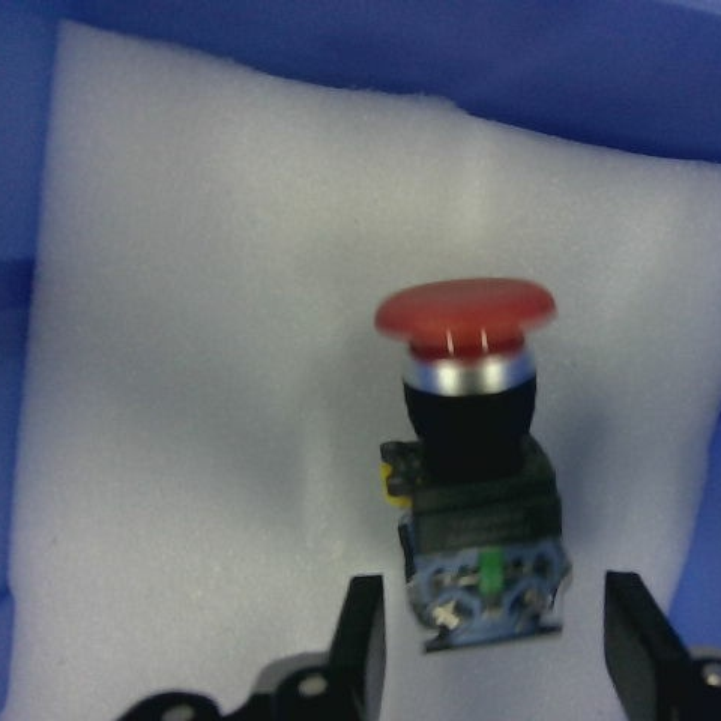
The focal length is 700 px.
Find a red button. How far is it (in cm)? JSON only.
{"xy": [476, 316], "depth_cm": 15.4}
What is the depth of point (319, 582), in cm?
19.1
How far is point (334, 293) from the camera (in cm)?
17.7
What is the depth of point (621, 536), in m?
0.20
